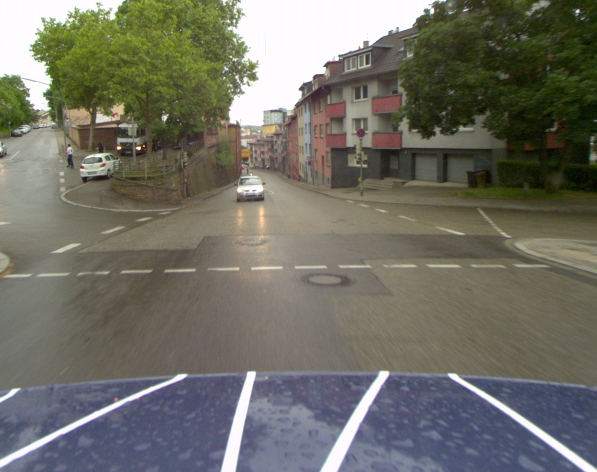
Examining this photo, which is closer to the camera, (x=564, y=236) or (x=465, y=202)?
(x=564, y=236)

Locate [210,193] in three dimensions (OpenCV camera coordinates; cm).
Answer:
(-799, -380, 3429)

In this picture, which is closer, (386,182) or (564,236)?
(564,236)

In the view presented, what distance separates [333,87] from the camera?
34.4 meters

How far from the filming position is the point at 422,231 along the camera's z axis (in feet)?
38.9

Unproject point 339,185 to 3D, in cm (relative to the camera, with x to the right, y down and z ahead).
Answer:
(355, -467, 3602)

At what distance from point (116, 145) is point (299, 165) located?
3685cm

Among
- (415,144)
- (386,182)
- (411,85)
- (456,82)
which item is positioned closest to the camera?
(456,82)

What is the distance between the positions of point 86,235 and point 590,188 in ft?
71.7

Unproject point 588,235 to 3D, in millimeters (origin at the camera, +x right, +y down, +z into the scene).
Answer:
(8438, -143, 12863)

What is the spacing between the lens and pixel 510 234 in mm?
12480

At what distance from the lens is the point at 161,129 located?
91.0 feet

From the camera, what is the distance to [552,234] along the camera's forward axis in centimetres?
1288

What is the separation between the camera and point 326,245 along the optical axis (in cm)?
945

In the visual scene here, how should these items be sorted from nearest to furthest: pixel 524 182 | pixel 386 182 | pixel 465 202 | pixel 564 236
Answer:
1. pixel 564 236
2. pixel 465 202
3. pixel 524 182
4. pixel 386 182

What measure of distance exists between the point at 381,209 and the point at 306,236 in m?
9.44

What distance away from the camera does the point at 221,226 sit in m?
12.5

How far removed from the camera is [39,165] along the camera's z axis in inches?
1091

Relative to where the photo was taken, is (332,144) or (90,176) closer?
(90,176)

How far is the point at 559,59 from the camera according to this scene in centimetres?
1468

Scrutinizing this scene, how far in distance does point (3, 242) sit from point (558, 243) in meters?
14.4

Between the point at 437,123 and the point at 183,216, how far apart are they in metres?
12.3

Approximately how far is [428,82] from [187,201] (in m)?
15.9
